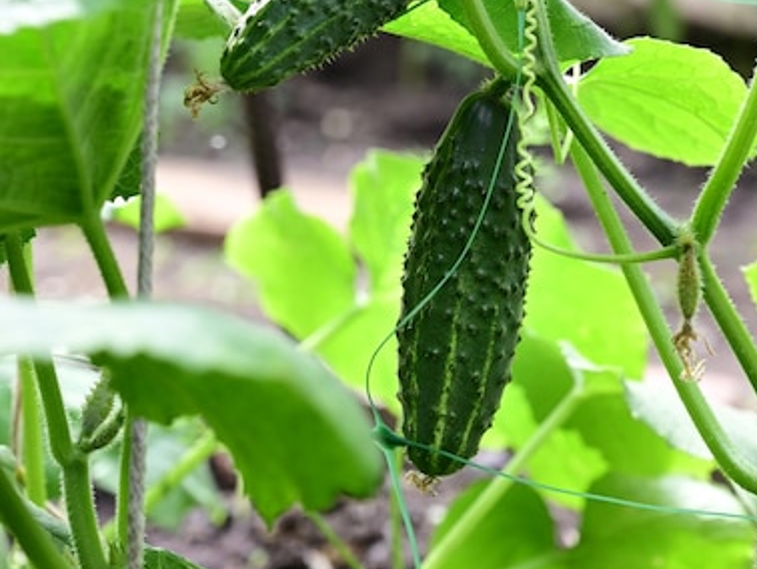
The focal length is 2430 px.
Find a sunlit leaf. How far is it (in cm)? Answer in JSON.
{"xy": [665, 101], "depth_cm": 76.3}
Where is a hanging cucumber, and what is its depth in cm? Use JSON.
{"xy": [463, 285], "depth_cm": 67.2}
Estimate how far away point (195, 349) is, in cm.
47.4
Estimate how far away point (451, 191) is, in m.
0.679
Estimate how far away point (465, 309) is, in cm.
67.0
